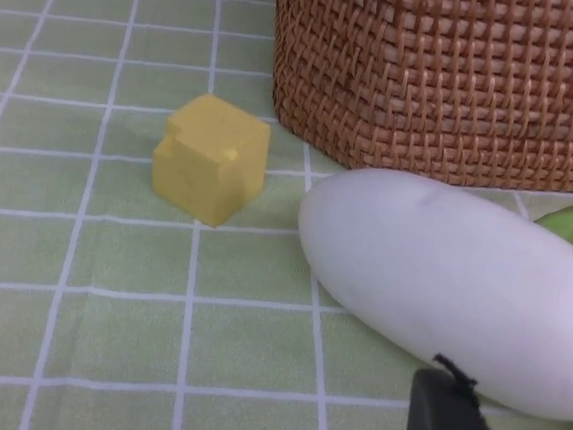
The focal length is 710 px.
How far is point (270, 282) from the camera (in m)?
0.271
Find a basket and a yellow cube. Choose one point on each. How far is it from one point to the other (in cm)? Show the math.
Basket: at (504, 66), depth ≈ 27.6 cm
Yellow cube: at (212, 151), depth ≈ 26.8 cm
Gap in the image plane ≈ 11.7 cm
Depth gap = 27.6 - 26.8 = 0.8 cm
Straight-line distance = √(gap in the image plane² + depth gap²) = √(11.7² + 0.8²) = 11.7 cm
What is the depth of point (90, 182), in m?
0.301
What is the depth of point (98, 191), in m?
0.299
